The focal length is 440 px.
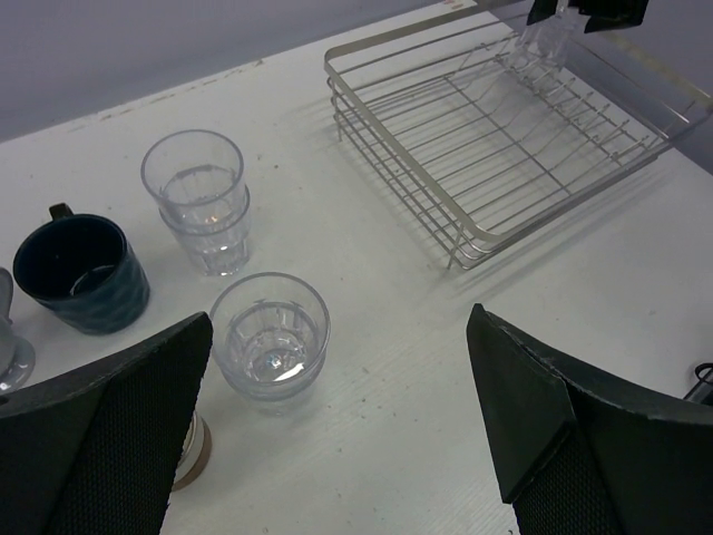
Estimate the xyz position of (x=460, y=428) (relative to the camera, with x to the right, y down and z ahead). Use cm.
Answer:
(9.2, 14.9, 40.9)

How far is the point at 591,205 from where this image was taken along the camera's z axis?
1.880 ft

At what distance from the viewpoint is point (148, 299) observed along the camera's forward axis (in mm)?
444

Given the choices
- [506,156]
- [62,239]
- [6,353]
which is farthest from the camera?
[506,156]

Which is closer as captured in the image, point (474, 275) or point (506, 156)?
point (474, 275)

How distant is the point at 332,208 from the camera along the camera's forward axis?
52.7 cm

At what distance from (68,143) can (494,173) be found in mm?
549

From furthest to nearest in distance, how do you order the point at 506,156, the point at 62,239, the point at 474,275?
the point at 506,156, the point at 474,275, the point at 62,239

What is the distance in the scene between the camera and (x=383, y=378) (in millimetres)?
427

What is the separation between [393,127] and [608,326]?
1.226 feet

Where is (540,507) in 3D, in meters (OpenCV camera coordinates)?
(0.040, 0.054, 0.097)

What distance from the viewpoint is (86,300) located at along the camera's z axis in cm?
35.9

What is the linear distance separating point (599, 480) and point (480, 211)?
0.496m

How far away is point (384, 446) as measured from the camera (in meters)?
0.394

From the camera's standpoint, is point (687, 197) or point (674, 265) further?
point (687, 197)

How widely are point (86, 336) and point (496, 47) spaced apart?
29.19 inches

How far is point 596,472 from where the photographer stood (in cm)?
7.8

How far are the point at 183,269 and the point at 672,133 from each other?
74.4 centimetres

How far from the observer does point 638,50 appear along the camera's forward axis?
0.561 metres

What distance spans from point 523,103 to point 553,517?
0.684 meters

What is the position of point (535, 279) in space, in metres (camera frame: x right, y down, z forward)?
(0.200, 0.010, 0.505)

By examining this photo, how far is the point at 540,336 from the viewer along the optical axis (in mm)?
467

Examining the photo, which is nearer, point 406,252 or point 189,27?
point 406,252
